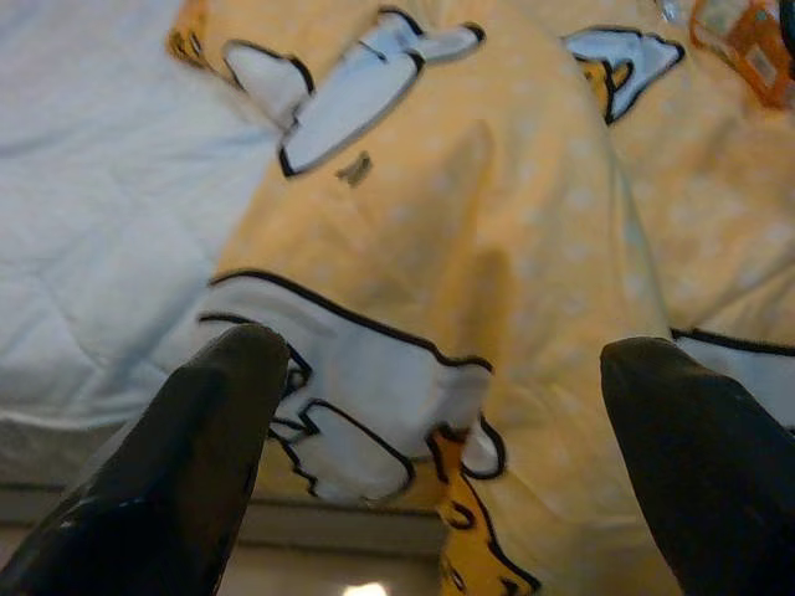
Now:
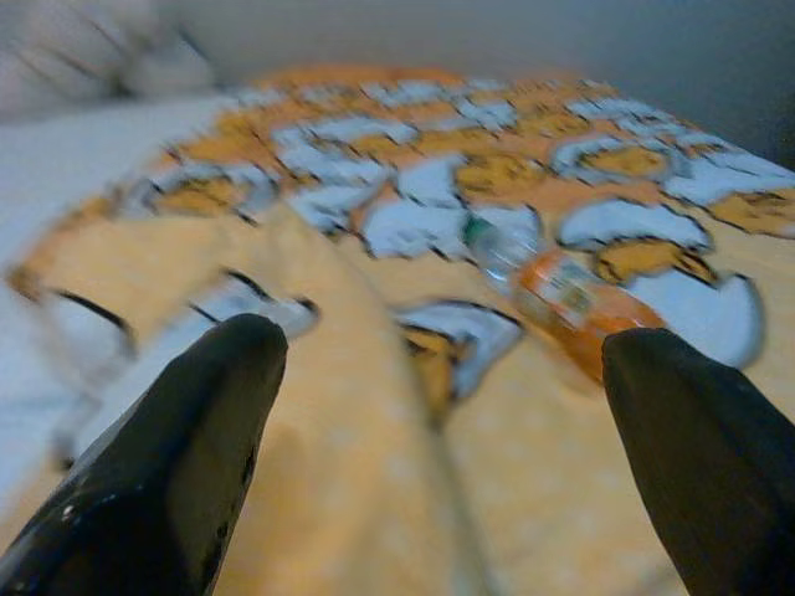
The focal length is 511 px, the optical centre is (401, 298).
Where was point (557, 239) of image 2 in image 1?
out of view
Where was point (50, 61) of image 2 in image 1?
out of view
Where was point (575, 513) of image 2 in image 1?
[731, 200]
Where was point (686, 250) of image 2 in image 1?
out of view
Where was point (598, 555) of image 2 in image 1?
[750, 230]
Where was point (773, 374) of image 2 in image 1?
out of view
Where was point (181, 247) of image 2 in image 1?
out of view
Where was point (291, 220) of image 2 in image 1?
out of view
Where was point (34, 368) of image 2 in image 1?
[223, 113]
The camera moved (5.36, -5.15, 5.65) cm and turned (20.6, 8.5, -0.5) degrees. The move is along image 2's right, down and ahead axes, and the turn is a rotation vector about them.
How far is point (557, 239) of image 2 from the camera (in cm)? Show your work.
In image 1: out of view, so can't triangulate
Depth by eye ≈ 46.8 cm
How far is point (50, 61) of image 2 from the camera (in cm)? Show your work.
In image 1: out of view, so can't triangulate
Depth by eye ≈ 106.6 cm
